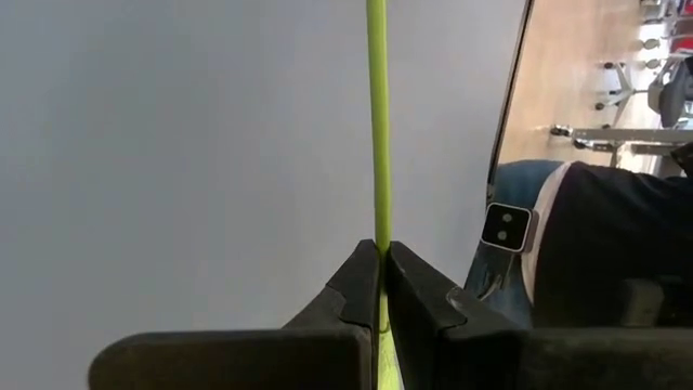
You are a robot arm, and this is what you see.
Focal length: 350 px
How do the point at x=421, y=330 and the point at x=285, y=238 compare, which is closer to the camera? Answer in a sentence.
Of the point at x=421, y=330 and the point at x=285, y=238, nearest the camera position is the point at x=421, y=330.

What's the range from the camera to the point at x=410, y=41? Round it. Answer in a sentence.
The point at x=410, y=41 is at a depth of 26 centimetres.

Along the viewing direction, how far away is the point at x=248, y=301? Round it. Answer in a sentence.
The point at x=248, y=301 appears at a camera distance of 20 centimetres.

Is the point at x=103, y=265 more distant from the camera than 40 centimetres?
Nope.

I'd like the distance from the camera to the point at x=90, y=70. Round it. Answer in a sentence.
The point at x=90, y=70 has a depth from the camera of 14 centimetres.

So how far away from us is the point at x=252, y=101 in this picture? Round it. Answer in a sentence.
The depth at the point at x=252, y=101 is 19 centimetres.

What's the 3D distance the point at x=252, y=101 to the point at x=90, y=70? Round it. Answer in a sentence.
Going straight from the point at x=252, y=101 to the point at x=90, y=70 covers 7 centimetres.

